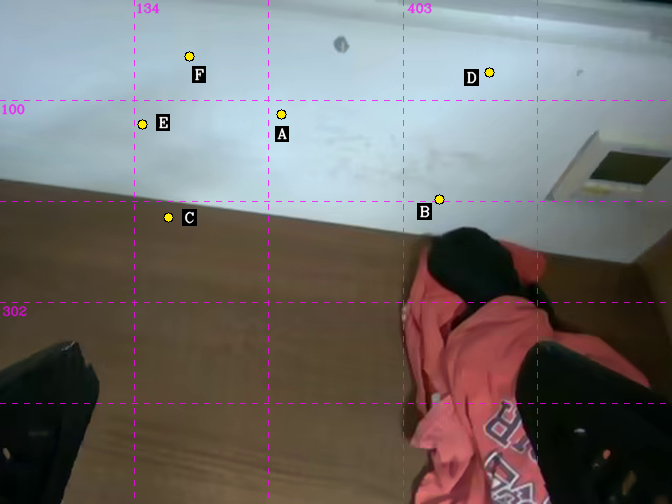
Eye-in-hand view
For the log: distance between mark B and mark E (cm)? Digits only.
47.3

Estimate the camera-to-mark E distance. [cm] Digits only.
65.6

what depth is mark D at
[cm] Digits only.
55.9

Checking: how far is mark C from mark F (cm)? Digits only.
30.2

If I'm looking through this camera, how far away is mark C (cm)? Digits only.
77.5

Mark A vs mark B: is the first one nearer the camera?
yes

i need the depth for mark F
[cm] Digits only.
56.5

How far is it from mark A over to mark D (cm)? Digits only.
27.0

